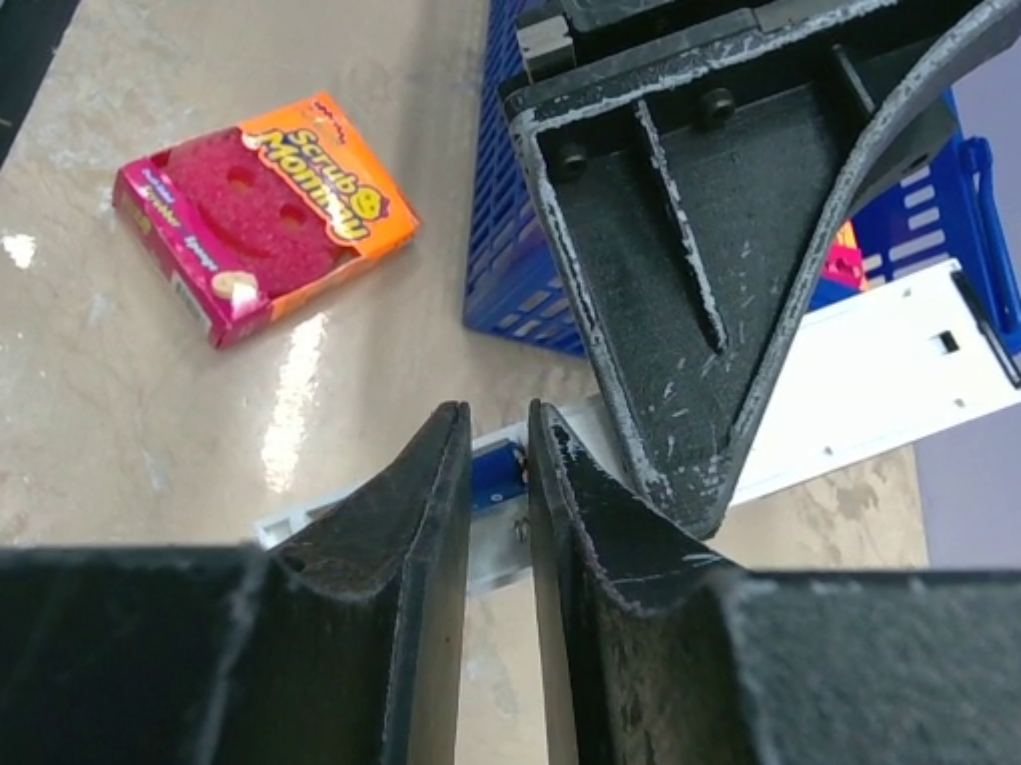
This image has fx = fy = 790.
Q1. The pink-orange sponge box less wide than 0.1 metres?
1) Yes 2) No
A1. 2)

